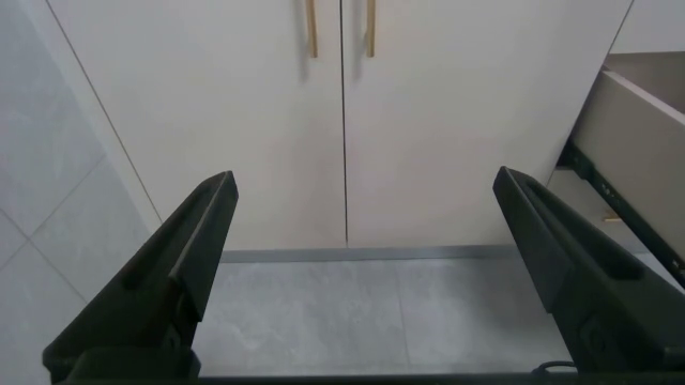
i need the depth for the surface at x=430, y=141 ~63.9 centimetres.
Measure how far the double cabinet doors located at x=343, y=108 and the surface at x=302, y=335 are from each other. ~53.4 centimetres.
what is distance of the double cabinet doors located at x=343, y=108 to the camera ~59.1 centimetres.
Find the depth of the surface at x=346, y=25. ~49.9 centimetres.
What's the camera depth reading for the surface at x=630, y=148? ~51.5 centimetres.
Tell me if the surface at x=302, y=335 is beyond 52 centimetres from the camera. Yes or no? Yes.
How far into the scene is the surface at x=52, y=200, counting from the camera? ~51.5 centimetres.
